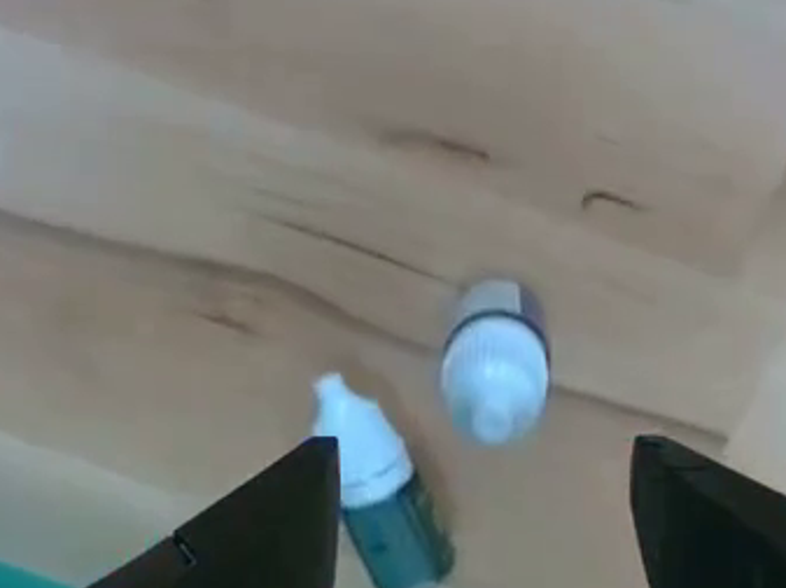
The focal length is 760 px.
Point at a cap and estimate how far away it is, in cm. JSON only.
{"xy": [365, 491], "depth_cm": 15.0}
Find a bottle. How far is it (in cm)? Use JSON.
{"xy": [399, 540], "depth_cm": 15.3}
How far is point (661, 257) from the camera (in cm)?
14.7
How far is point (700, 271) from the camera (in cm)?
14.8
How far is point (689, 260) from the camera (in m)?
0.147
